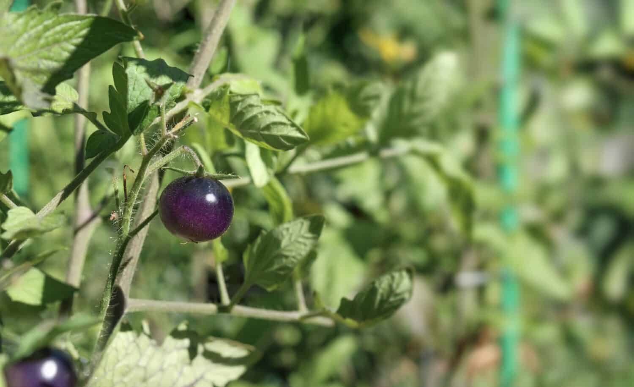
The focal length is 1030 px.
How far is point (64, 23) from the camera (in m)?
0.320
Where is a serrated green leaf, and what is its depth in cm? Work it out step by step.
Location: (171, 361)
Endpoints: (97, 366), (252, 358)
Size in pixels = √((252 − 97)² + (366 − 358)²) = 155 px
Actual size ≈ 5.8 cm
Distance = focal length × actual size / size in pixels = 1030 × 5.8 / 155 = 38.5 cm
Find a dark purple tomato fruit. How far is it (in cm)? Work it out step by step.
Location: (196, 208)
Endpoints: (158, 203), (233, 213)
Size in pixels = √((233 − 158)² + (213 − 203)²) = 76 px
Actual size ≈ 2.5 cm
Distance = focal length × actual size / size in pixels = 1030 × 2.5 / 76 = 33.9 cm
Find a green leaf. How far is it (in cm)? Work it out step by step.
Location: (255, 120)
Endpoints: (210, 97), (304, 142)
Size in pixels = √((304 − 210)² + (142 − 97)²) = 104 px
Actual size ≈ 3.4 cm
Distance = focal length × actual size / size in pixels = 1030 × 3.4 / 104 = 33.7 cm
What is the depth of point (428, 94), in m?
0.511
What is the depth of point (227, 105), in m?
0.342
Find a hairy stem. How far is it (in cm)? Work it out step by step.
Location: (217, 309)
Endpoints: (127, 304), (333, 323)
Size in pixels = √((333 − 127)² + (323 − 304)²) = 207 px
Actual size ≈ 7.9 cm
Distance = focal length × actual size / size in pixels = 1030 × 7.9 / 207 = 39.3 cm
